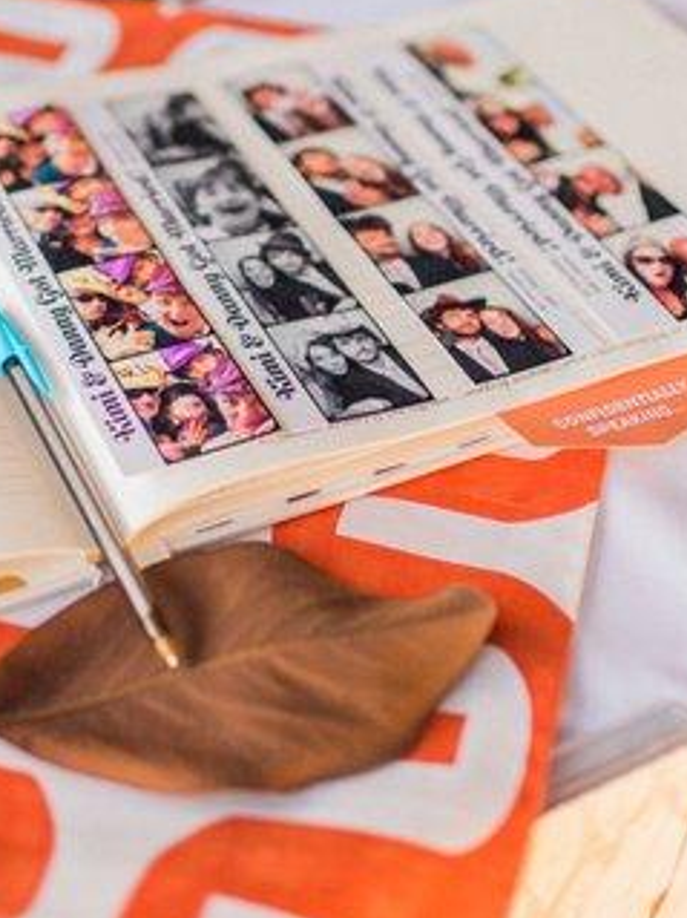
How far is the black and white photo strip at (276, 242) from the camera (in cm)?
53.8
